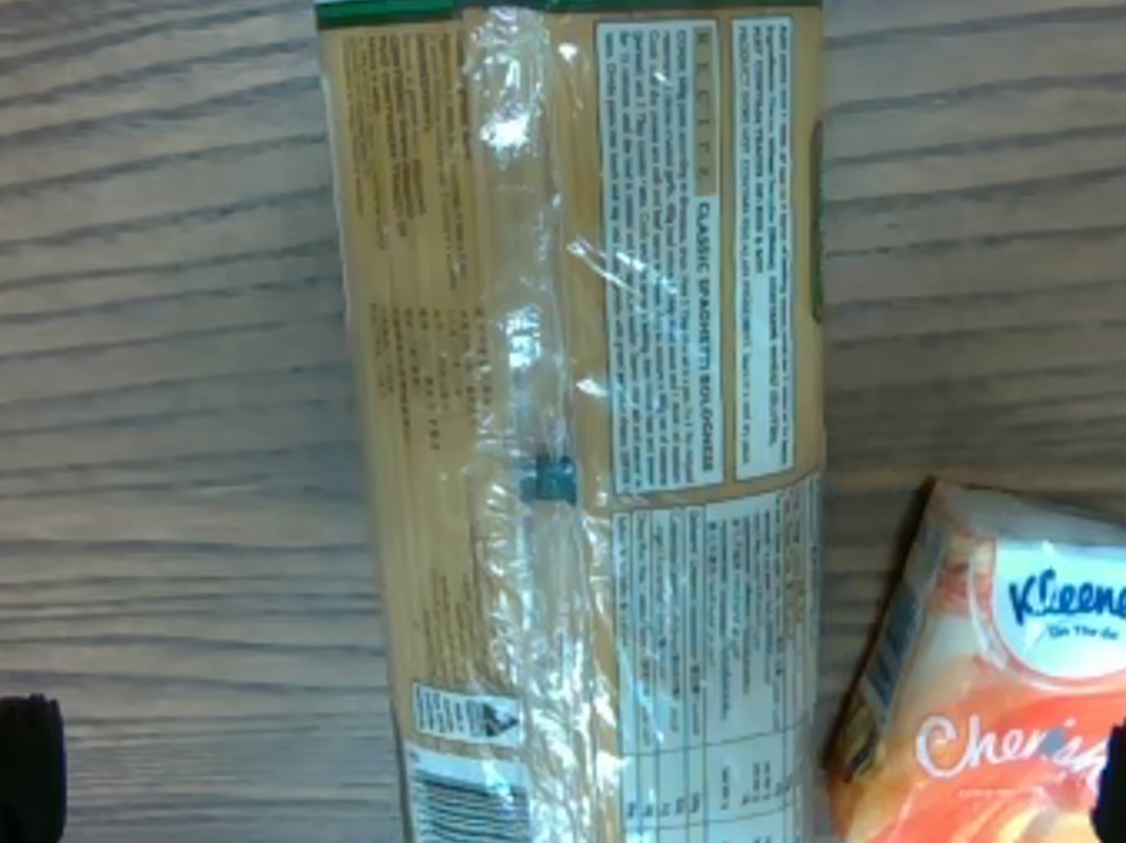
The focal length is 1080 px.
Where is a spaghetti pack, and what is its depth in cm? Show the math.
Position in the image: (584, 371)
Edge pixels: (361, 370), (820, 368)
Size in the image = sqrt((820 - 361)**2 + (370 - 368)**2) = 459 px
Physical size ~ 7.9 cm
Distance = focal length * physical size / size in the image = 1080 * 7.9 / 459 = 18.6 cm
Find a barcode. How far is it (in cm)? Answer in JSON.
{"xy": [474, 804], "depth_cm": 20.2}
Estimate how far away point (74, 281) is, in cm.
20.5
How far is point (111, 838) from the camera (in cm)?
23.9
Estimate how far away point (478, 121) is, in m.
0.162
